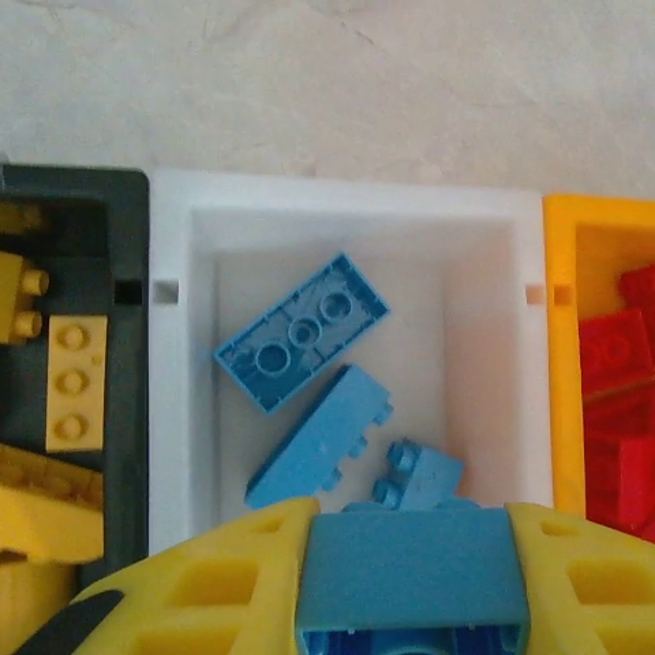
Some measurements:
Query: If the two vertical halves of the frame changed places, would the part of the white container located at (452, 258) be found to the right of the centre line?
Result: no
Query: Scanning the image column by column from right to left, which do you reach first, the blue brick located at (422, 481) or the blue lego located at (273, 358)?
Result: the blue brick
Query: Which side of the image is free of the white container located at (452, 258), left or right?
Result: left
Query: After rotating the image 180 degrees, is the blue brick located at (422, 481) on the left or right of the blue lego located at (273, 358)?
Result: left
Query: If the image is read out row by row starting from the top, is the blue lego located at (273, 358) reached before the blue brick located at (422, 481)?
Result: yes
